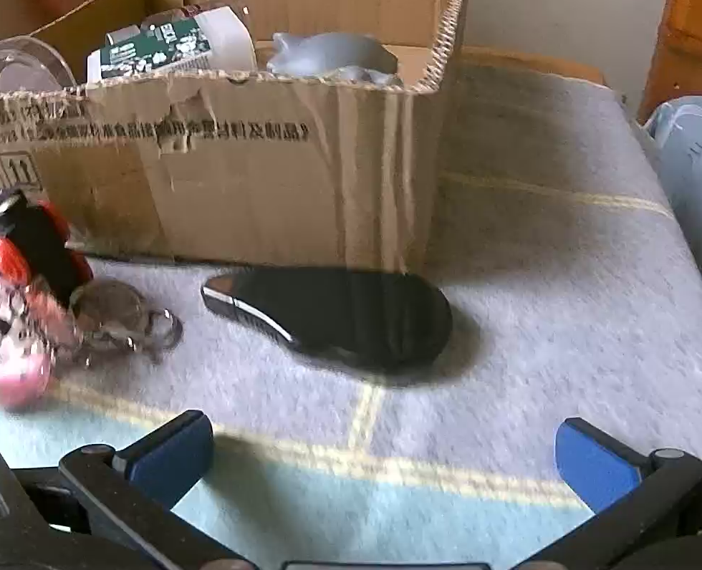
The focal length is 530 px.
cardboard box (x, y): 233,161
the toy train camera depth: No toy train in this image
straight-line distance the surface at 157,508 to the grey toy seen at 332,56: 19.5cm
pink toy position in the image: 10,347
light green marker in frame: No
